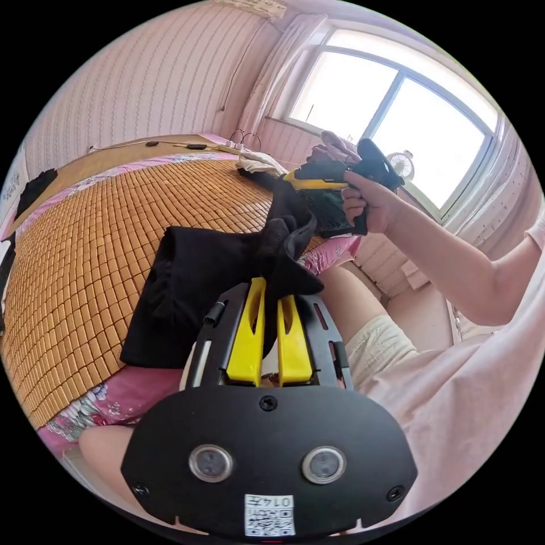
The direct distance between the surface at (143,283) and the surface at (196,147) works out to 48.7 inches.
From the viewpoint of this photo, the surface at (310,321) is 3.4 inches away.
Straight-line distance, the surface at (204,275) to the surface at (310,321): 12.3 inches.
